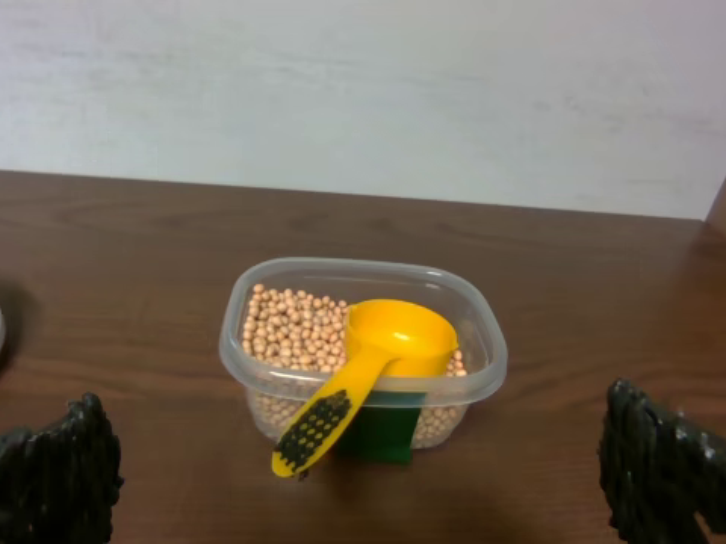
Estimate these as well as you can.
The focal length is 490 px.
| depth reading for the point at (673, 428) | 7.7 centimeters |
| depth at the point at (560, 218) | 64.2 centimeters |
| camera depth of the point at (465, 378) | 25.4 centimeters |
